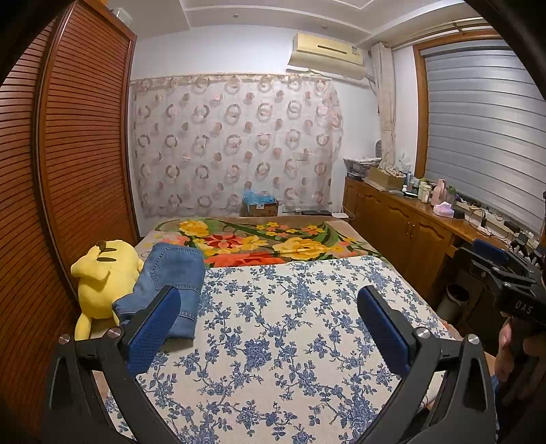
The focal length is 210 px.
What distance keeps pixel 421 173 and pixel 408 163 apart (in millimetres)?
182

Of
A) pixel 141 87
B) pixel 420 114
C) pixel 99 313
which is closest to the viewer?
pixel 99 313

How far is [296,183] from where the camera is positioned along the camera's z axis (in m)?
2.187

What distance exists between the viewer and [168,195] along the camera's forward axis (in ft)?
6.666

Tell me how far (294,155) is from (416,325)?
78.20 inches

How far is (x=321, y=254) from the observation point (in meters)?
1.141

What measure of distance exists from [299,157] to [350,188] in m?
0.667

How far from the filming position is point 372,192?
1.813 meters

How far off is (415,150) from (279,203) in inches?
60.28

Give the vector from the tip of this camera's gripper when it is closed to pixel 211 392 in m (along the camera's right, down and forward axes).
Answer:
(-0.084, 0.209, 0.108)

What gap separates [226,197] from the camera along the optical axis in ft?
7.009

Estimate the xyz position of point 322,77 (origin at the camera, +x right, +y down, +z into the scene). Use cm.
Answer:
(58.4, -160.4, 176.4)

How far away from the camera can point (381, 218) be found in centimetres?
171.6

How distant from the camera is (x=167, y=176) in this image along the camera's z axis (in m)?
1.954

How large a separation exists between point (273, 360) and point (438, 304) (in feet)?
5.480

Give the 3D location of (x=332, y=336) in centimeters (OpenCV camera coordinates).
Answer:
(12.3, 20.3, 35.0)

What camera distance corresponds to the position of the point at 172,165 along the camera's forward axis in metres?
1.924

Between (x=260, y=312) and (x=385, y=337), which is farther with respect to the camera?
(x=260, y=312)

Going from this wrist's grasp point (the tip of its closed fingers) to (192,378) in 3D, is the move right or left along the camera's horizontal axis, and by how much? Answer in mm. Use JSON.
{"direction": "left", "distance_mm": 117}

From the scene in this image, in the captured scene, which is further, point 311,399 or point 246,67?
point 246,67

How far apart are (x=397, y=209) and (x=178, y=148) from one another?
209.3 cm

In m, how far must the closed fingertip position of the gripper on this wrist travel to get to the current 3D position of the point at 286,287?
0.375

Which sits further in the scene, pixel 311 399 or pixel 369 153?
pixel 369 153

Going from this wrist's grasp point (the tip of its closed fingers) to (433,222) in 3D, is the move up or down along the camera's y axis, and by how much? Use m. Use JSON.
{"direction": "up", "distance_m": 0.084}

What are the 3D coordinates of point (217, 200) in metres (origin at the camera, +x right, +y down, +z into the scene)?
(-0.520, -0.296, 2.135)

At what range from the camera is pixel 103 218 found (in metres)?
0.834

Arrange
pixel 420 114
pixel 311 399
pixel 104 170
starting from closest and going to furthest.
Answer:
pixel 311 399 < pixel 104 170 < pixel 420 114
